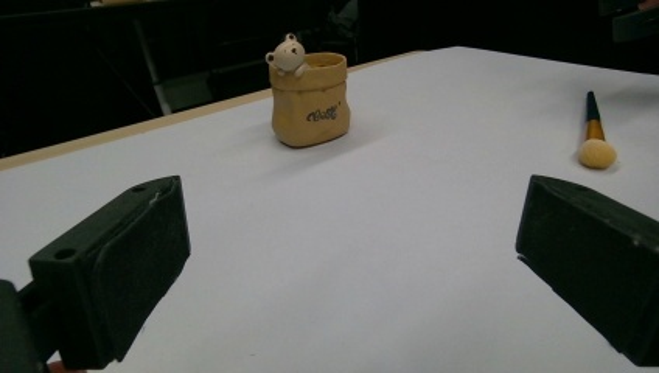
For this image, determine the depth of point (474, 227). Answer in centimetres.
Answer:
23.0
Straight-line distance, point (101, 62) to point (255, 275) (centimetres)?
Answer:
174.7
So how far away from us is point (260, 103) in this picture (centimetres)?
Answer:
47.1
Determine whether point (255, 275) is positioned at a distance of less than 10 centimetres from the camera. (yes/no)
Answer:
No.
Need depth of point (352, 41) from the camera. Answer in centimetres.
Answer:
198.8
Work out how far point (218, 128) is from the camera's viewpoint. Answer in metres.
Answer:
0.406
